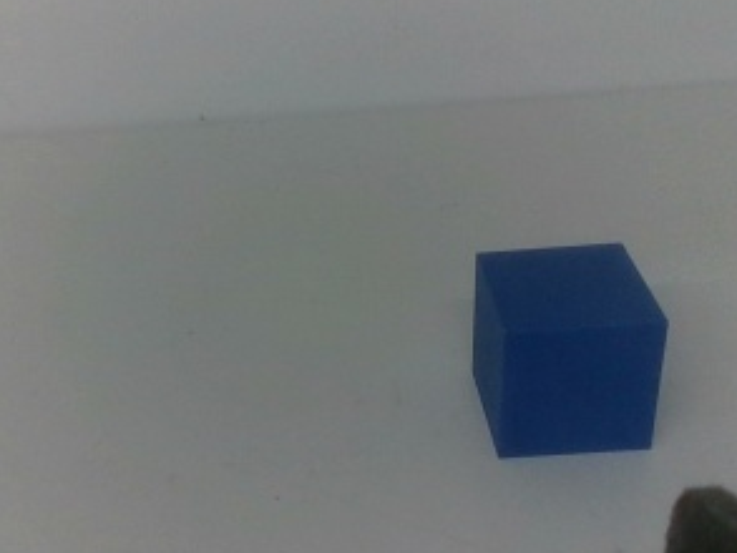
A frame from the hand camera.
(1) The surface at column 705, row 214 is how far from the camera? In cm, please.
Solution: 51.2cm
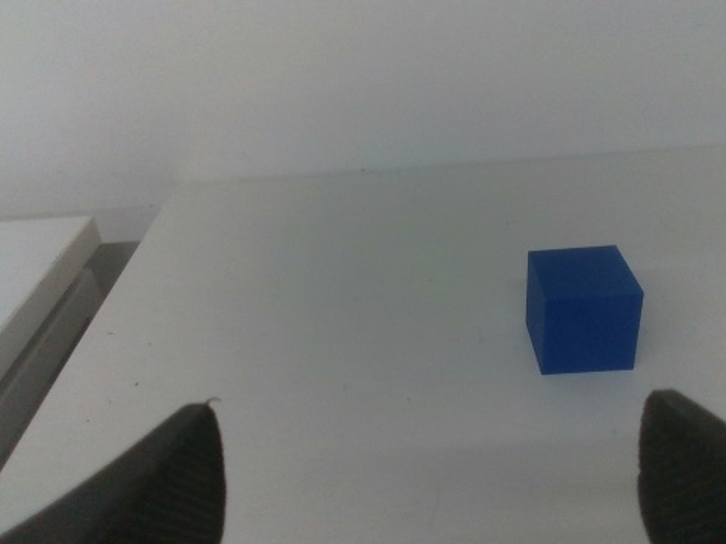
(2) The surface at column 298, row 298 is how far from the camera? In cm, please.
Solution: 45.1cm
